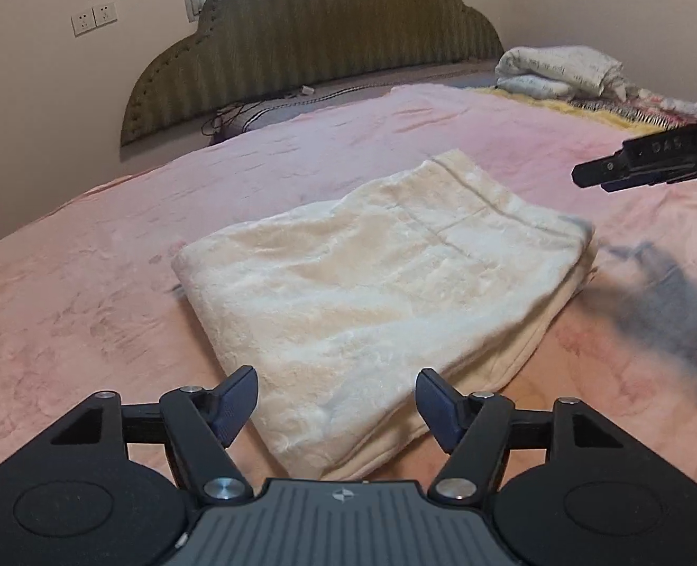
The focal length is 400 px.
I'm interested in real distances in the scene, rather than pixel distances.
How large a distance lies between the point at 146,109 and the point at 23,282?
107.6 cm

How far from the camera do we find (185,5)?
1.125 metres

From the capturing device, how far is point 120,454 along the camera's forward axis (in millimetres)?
64

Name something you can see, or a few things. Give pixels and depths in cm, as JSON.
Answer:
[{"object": "pink bed", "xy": [55, 308], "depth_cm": 32.6}, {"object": "folded cream pants", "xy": [373, 287], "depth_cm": 26.4}]

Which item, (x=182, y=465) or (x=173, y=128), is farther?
(x=173, y=128)

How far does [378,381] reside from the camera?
0.568 ft

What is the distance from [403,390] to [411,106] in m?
0.739

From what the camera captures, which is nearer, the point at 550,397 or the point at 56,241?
the point at 550,397

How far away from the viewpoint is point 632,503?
0.158 feet

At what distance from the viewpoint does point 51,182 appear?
1.138 metres

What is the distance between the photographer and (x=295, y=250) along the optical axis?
0.962ft

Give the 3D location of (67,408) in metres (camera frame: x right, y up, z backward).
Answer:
(-0.199, -0.090, -0.220)

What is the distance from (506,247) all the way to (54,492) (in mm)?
294

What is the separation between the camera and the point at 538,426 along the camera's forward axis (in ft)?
0.275

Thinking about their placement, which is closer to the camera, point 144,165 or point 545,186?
point 545,186

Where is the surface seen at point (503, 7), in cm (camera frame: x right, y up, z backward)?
(93.7, 164.6, -181.5)

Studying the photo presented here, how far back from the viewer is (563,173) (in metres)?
0.436

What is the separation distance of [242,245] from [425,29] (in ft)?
6.243
